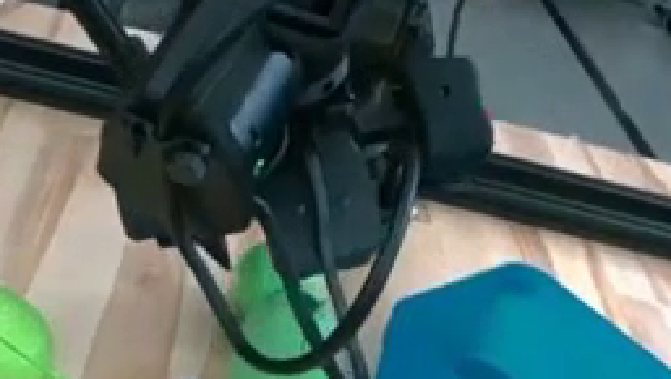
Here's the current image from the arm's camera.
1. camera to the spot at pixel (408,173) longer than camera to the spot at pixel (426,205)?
No.
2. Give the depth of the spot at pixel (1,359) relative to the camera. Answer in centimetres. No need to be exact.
37 centimeters.
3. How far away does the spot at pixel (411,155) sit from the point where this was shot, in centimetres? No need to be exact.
40 centimeters.
